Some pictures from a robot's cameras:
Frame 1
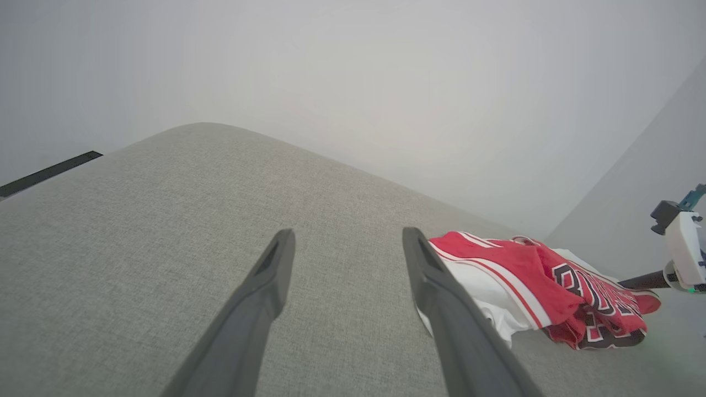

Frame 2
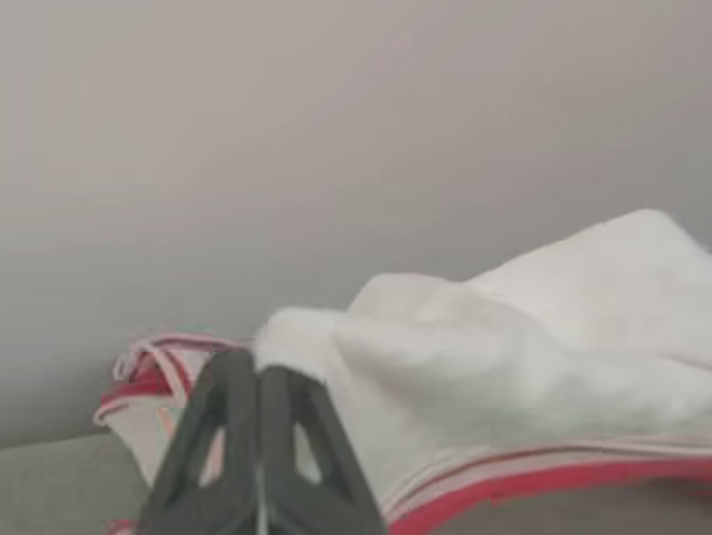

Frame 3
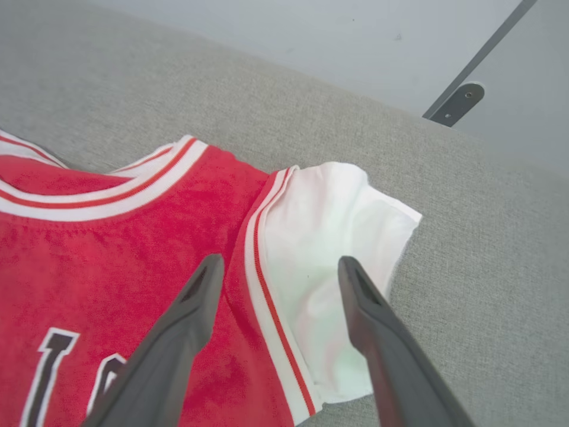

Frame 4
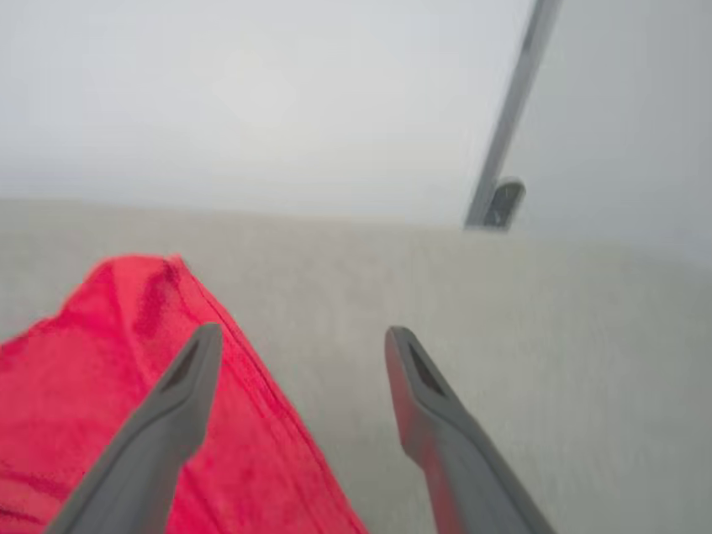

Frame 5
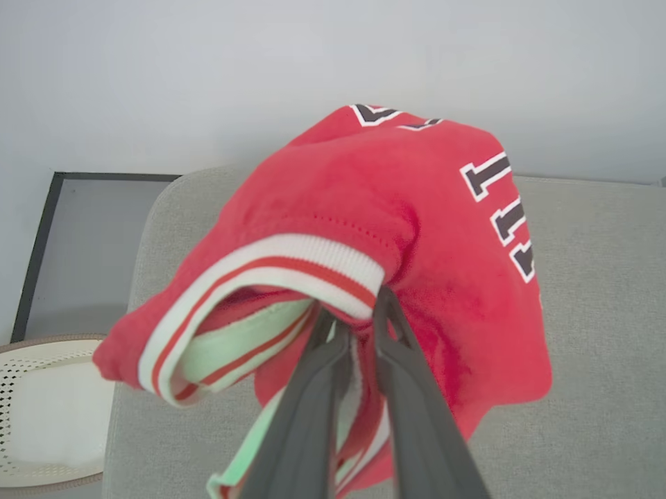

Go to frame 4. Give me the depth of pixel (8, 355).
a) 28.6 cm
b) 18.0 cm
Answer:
a
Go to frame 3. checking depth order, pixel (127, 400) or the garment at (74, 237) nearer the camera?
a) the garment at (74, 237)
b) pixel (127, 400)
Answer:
b
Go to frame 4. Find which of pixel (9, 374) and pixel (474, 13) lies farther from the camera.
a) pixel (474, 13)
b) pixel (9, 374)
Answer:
a
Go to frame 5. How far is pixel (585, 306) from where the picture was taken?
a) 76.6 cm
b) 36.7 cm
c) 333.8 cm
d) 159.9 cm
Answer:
b
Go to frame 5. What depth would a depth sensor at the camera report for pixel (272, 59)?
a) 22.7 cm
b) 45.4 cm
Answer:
b
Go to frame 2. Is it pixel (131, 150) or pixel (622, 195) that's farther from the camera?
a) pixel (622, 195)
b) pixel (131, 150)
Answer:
a
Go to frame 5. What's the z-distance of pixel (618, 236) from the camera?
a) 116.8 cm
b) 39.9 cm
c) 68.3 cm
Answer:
b
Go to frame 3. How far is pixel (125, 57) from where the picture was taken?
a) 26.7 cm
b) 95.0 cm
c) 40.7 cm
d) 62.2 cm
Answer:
a
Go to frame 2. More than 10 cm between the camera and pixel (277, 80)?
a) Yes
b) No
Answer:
a
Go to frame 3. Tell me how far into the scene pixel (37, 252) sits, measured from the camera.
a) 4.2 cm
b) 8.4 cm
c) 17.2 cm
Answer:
c
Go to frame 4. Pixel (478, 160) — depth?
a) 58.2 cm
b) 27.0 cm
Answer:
a
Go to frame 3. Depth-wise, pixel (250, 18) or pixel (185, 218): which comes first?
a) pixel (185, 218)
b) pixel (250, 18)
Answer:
a
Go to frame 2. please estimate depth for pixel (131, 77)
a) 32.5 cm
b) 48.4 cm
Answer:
a
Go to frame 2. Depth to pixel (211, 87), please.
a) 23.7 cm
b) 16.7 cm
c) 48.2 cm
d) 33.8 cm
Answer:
d
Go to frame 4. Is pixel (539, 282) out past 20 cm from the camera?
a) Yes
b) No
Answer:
a
